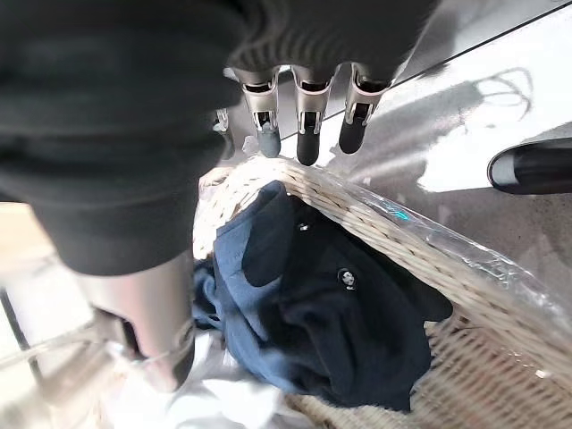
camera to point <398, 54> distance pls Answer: 0.083 m
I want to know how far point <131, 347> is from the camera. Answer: 0.077 m
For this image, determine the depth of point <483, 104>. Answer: 0.426 m
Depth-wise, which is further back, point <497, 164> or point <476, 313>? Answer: Point <497, 164>
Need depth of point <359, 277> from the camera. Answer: 0.177 m
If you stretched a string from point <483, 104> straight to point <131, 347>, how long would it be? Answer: 0.546 m
